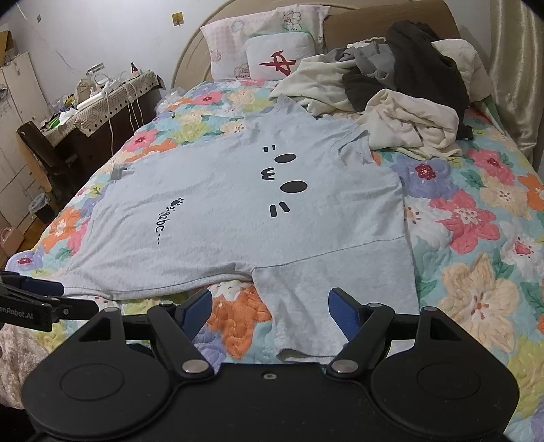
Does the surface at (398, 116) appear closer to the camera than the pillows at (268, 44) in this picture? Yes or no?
Yes.
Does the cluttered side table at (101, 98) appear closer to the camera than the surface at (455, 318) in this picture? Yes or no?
No.
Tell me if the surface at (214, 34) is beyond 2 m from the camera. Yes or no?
No.
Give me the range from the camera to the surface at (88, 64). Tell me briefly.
The distance from the camera to the surface at (88, 64) is 1340 mm.
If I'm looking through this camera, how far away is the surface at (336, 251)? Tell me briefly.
The distance between the lens and the surface at (336, 251) is 345 mm.
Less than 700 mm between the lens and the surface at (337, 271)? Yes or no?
Yes.
